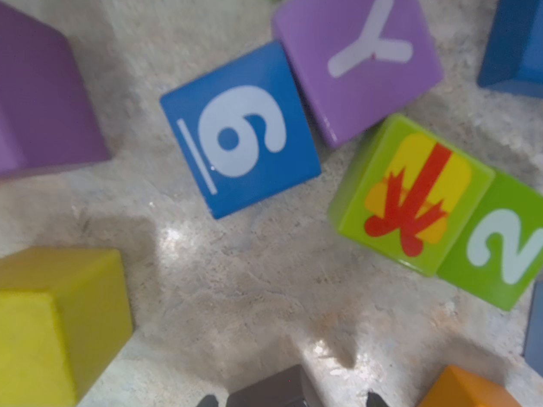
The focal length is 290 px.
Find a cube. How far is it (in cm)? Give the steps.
Location: (350, 29)
Edge pixels: (296, 76), (423, 15)
Apparent span = √((423 - 296)² + (76 - 15)²) = 141 px
True span ≈ 2.9 cm
Depth = focal length × true span / apparent span = 290 × 2.9 / 141 = 6.0 cm
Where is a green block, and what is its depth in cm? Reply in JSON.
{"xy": [414, 187], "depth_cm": 6.6}
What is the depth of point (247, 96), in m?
0.06
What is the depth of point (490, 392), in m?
0.10
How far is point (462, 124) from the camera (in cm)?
8.0
